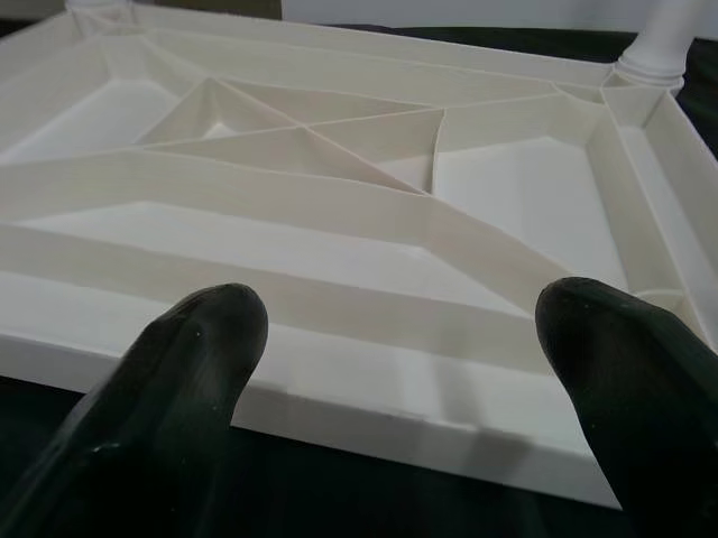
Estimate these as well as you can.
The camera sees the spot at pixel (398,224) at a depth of 218mm.
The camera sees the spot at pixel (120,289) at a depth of 181mm.
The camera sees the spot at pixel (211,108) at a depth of 291mm.
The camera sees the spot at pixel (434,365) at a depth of 172mm.
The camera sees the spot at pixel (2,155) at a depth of 249mm.
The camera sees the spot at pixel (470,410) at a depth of 163mm.
